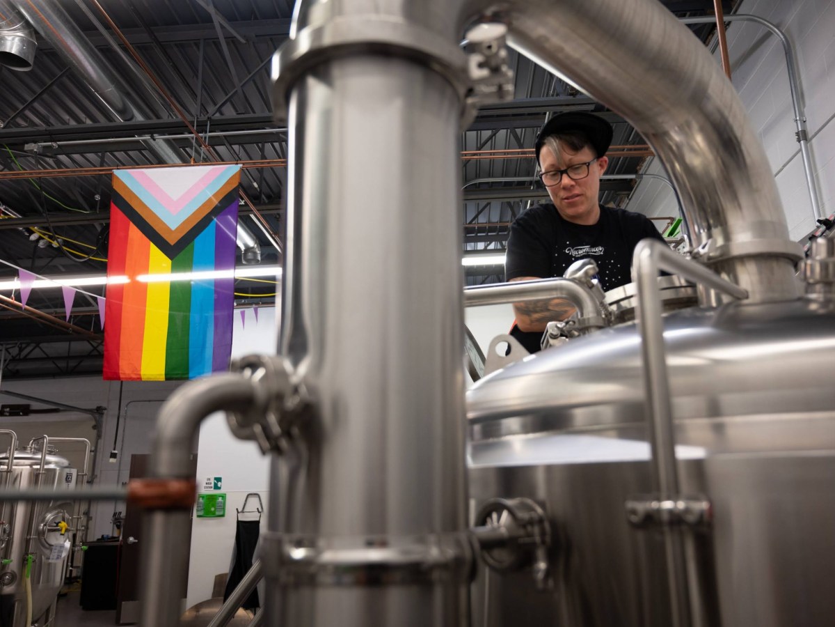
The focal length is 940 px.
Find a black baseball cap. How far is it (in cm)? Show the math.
Location: (580, 124)
Edges: (539, 129), (612, 131)
Size in the image = √((612 − 539)² + (131 − 129)²) = 73 px
Physical size ≈ 20.5 cm
Depth = focal length × physical size ÷ size in the image = 940 × 20.5 ÷ 73 = 264.0 cm
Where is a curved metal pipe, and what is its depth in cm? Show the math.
Location: (794, 99)
Edges: (749, 15), (826, 216)
Size in the image = √((826 − 749)² + (216 − 15)²) = 215 px
Physical size ≈ 104.6 cm
Depth = focal length × physical size ÷ size in the image = 940 × 104.6 ÷ 215 = 457.3 cm
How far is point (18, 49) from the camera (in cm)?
523.0
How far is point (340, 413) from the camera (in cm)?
164.6
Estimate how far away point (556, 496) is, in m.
1.793
